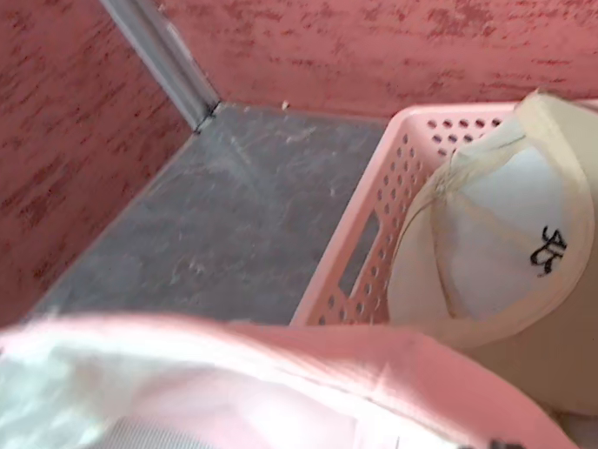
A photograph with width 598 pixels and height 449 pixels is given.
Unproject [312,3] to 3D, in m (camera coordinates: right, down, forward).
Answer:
(0.016, -0.211, 0.603)

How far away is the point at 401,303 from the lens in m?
0.422

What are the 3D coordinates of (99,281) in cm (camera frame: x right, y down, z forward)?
(-18.1, 4.7, 68.0)

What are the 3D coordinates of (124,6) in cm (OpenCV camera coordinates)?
(-19.3, -24.3, 76.1)

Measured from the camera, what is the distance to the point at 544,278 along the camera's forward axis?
38.9 centimetres

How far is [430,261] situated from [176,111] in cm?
51.9

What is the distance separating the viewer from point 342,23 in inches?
23.51

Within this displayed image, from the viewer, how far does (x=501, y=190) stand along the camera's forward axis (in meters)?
0.457

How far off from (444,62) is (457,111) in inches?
4.24

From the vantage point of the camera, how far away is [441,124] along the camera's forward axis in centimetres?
48.1

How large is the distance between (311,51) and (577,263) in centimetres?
40.1

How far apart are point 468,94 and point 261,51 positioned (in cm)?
26.9

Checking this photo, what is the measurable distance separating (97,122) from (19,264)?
16.4 cm

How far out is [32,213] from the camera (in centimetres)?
76.5

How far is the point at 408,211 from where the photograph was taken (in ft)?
1.530

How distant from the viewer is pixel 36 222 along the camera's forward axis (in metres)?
0.768

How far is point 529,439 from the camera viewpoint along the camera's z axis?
10.7cm
